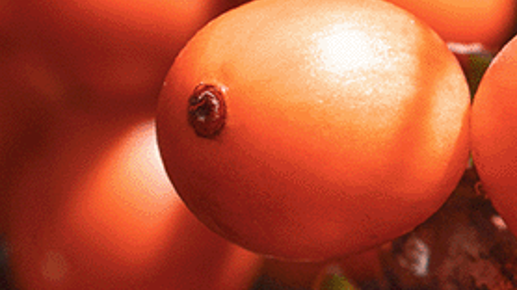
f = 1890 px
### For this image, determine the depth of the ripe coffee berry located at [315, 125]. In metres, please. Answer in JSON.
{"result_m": 0.086}

